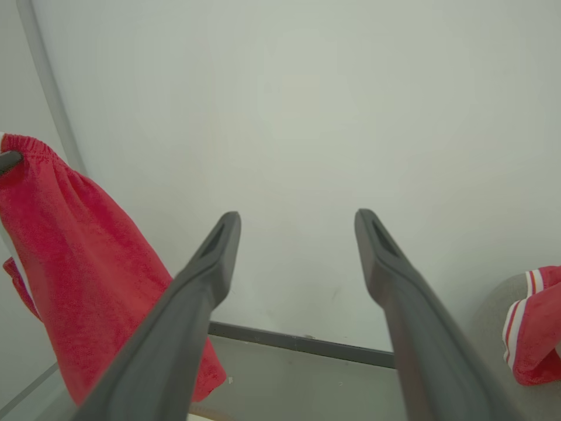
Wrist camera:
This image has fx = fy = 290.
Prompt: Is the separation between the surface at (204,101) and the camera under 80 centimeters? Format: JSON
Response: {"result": true}

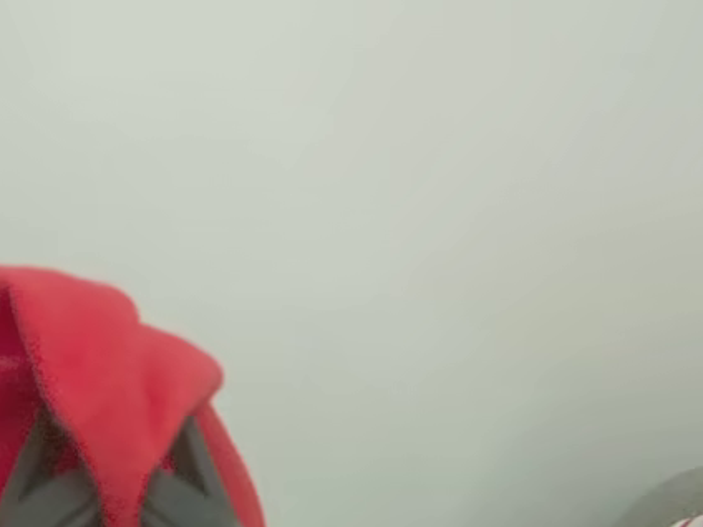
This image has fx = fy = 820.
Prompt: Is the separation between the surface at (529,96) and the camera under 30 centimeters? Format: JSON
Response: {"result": false}

